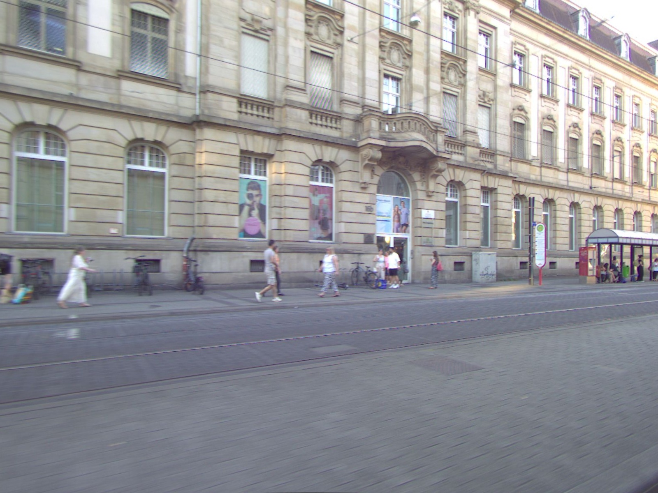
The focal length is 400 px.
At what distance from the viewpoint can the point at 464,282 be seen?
765 inches

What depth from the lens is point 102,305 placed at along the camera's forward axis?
953cm

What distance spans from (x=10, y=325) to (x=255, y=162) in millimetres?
11064

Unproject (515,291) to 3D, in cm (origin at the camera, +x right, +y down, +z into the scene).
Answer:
(731, 169, 1617)

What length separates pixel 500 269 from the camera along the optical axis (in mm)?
24764

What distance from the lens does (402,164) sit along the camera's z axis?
2066 centimetres

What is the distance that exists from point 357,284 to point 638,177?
3395cm

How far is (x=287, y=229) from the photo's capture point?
17.1 metres

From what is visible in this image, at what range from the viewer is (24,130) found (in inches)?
533

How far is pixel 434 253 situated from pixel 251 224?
26.7ft

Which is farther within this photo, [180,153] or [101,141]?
[180,153]

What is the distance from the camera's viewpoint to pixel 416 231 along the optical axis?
21151mm

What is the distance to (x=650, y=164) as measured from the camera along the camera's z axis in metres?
39.0

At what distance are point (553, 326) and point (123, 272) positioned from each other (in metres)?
13.3

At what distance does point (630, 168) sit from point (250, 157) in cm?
3646

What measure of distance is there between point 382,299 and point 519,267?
18.0 m

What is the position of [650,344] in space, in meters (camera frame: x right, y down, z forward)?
(4.78, 1.40, 6.20)

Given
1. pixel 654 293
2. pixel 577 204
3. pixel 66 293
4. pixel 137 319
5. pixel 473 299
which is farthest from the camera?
pixel 577 204

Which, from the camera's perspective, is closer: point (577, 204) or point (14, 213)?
point (14, 213)

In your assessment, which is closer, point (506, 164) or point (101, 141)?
point (101, 141)

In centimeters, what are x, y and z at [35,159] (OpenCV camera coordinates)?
(-1022, -292, 1375)

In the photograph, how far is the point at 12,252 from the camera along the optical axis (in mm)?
12481

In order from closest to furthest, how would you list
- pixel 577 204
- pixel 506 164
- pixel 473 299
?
pixel 473 299, pixel 506 164, pixel 577 204
